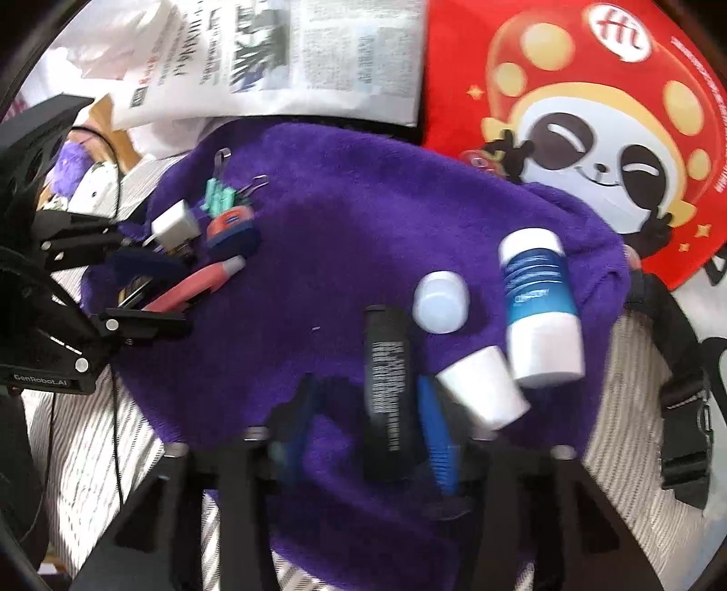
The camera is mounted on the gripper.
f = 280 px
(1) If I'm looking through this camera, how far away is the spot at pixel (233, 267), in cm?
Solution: 15.3
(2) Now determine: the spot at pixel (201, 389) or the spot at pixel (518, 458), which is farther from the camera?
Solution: spot at pixel (201, 389)
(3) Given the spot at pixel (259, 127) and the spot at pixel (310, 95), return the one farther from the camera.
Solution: spot at pixel (259, 127)
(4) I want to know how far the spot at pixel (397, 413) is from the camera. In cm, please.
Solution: 10.8
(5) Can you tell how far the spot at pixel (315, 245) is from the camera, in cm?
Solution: 16.2
